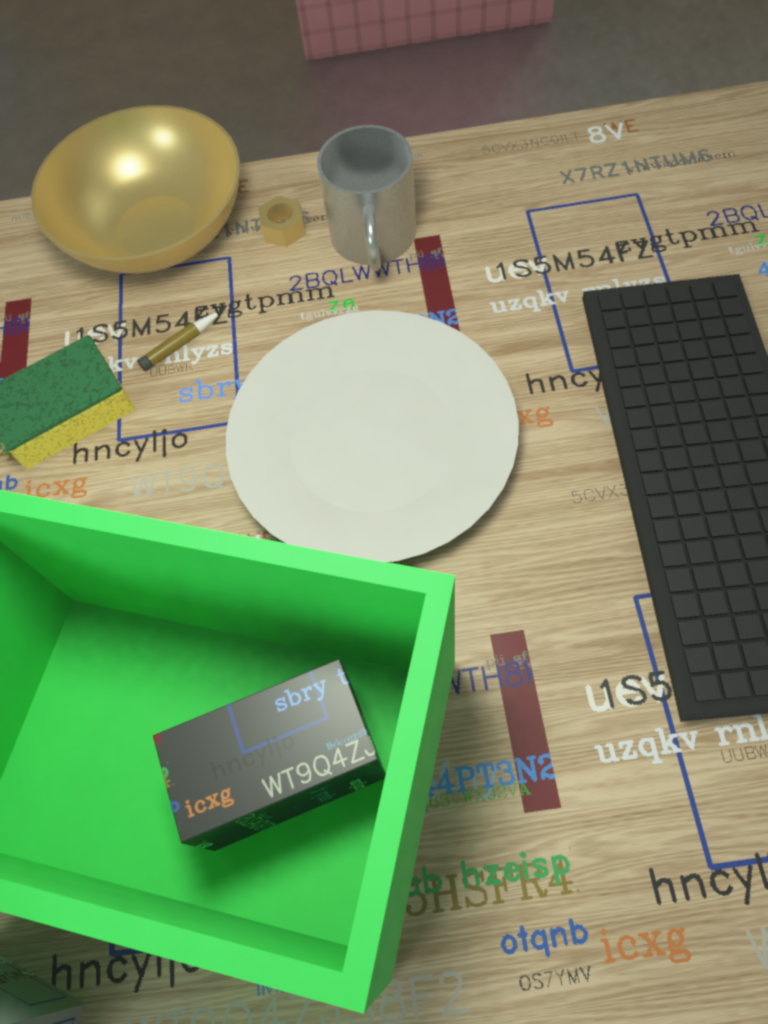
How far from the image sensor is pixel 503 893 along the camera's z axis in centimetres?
51.5

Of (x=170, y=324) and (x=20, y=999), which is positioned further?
(x=170, y=324)

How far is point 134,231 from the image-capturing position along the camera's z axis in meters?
0.776

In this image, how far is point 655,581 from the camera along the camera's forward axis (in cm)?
58.0

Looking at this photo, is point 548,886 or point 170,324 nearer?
point 548,886

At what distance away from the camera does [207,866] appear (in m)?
0.532

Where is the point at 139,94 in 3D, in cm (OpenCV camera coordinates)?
(-53.9, -92.0, 182.2)

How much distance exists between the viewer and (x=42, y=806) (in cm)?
55.6

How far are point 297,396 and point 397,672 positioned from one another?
244mm

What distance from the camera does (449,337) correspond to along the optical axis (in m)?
0.679

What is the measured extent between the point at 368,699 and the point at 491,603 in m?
0.112

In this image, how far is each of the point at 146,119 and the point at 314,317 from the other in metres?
0.261

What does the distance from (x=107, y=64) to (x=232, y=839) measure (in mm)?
1898

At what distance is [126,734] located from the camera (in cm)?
57.3

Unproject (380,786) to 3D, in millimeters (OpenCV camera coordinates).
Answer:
(-2, 181, 545)

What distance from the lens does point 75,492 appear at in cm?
66.4
